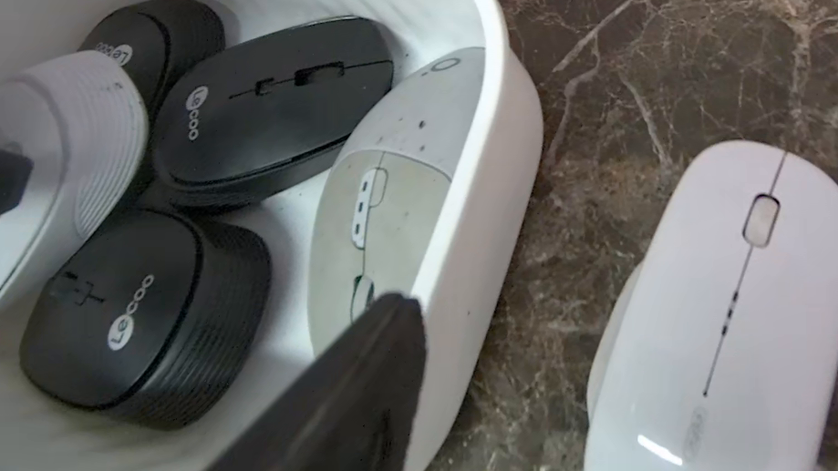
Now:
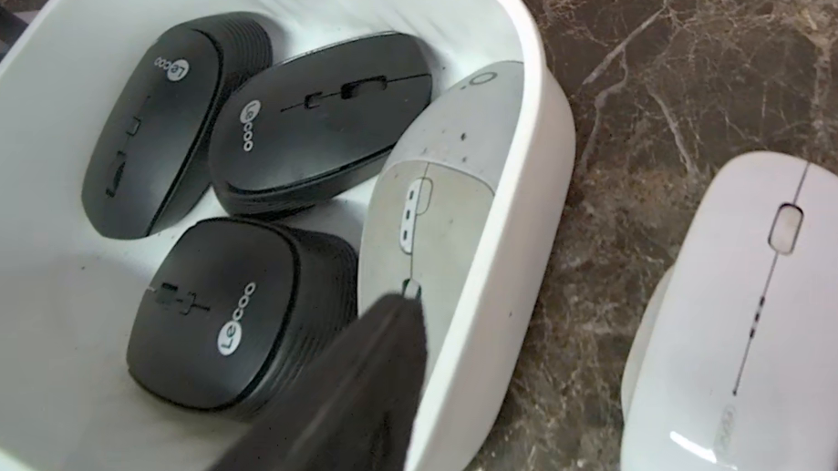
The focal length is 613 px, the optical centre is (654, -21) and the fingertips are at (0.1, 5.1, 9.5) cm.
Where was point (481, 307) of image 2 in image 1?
[435, 304]
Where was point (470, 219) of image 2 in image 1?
[425, 211]
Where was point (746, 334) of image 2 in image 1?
[718, 332]
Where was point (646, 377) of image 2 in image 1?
[614, 378]
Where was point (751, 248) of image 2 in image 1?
[725, 241]
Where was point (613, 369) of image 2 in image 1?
[578, 369]
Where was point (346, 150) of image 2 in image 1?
[300, 140]
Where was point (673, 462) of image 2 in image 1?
[640, 467]
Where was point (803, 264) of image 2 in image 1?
[779, 258]
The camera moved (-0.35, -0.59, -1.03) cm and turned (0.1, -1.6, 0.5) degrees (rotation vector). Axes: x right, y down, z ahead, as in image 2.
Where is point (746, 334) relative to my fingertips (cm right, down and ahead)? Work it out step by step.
Match in image 1: (718, 332)
Lens distortion: small
Without the rotation = (718, 332) rotated by (-0.1, 1.6, -0.5) degrees = (739, 334)
Parallax in x = 739 - 746 = -7 px, too small to triangulate
Depth: about 17.1 cm
Right of the camera: about 2.6 cm
Down from the camera: about 9.3 cm
From the fingertips = (right, down, depth) - fingertips = (2.6, 9.3, 17.1) - (0.1, 5.1, 9.5) = (2.5, 4.2, 7.6) cm
Is that point where the fingertips would close? no
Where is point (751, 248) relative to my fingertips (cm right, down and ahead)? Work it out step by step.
Match in image 1: (725, 241)
Lens distortion: small
Without the rotation = (725, 241) rotated by (-0.1, 1.6, -0.5) degrees = (745, 243)
Parallax in x = 745 - 751 = -6 px, too small to triangulate
Depth: about 18.4 cm
Right of the camera: about 2.9 cm
Down from the camera: about 7.5 cm
From the fingertips = (right, down, depth) - fingertips = (2.9, 7.5, 18.4) - (0.1, 5.1, 9.5) = (2.8, 2.4, 8.9) cm
Is that point where the fingertips would close? no
